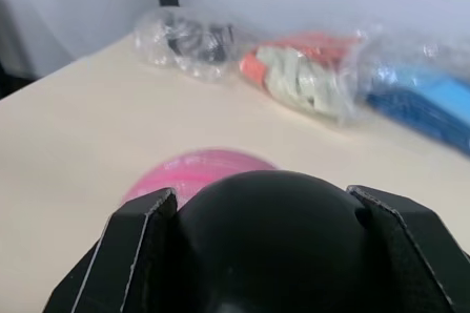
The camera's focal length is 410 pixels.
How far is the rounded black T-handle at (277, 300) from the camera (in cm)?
7.5
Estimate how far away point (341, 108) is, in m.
0.57
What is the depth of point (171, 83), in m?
0.74
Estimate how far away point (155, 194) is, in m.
0.09
